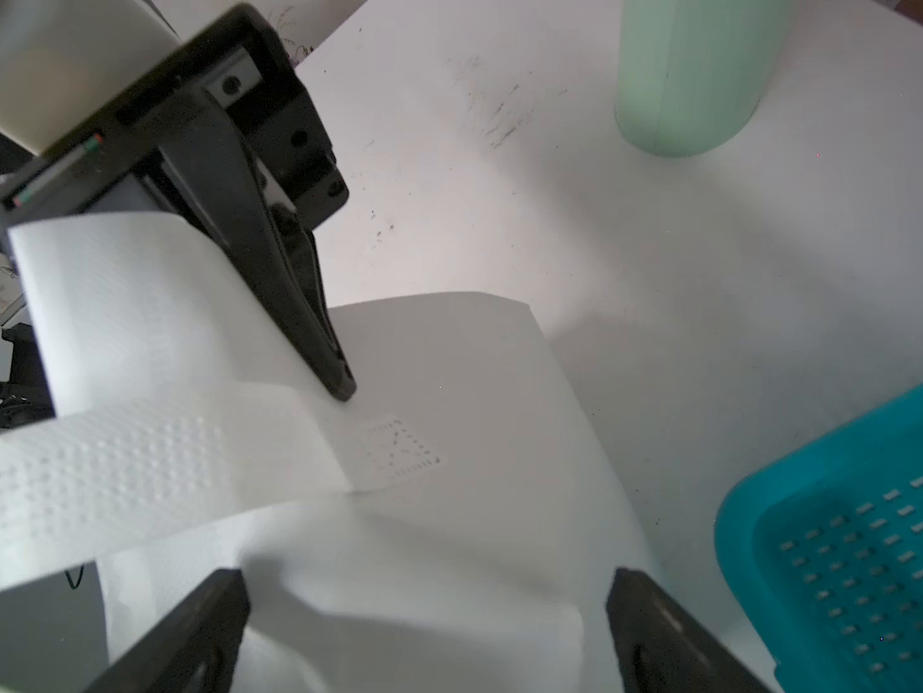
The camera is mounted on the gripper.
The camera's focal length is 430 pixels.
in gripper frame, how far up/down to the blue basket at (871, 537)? Move 115 mm down.
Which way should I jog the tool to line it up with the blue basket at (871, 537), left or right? From what I can see, right.
